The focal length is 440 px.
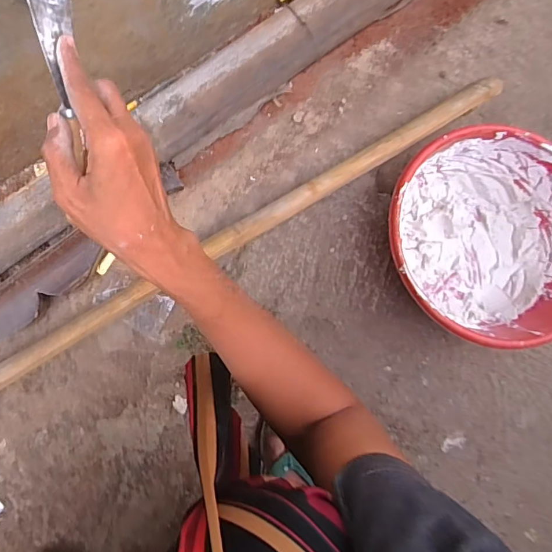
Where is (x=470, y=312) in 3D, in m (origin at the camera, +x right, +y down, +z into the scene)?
(0.244, 0.041, 0.620)

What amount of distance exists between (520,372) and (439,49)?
464 millimetres

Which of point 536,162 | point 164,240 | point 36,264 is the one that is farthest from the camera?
point 536,162

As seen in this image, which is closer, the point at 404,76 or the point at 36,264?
the point at 36,264

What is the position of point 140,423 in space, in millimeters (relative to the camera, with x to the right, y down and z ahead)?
(-178, 184, 567)

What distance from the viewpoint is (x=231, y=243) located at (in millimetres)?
522

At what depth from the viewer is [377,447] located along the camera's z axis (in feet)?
1.116

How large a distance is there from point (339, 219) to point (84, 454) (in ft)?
1.478

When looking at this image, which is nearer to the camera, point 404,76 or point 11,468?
point 11,468

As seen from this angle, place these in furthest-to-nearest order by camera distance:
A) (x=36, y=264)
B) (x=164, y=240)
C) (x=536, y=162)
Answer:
(x=536, y=162), (x=36, y=264), (x=164, y=240)

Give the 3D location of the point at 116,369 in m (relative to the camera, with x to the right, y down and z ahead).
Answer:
(-0.212, 0.118, 0.567)

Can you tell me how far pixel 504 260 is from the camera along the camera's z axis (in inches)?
25.62

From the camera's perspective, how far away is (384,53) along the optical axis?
63.0cm

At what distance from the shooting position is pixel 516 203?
0.643 m

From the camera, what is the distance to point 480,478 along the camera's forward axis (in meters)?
0.656

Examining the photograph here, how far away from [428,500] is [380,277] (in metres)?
0.370

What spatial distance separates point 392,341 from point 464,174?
249 millimetres

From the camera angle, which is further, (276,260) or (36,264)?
(276,260)

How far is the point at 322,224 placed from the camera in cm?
61.1

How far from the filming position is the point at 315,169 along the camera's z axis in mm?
607

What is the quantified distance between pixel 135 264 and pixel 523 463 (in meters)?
0.615

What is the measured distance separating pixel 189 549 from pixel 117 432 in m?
0.367

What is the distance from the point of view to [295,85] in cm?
60.3
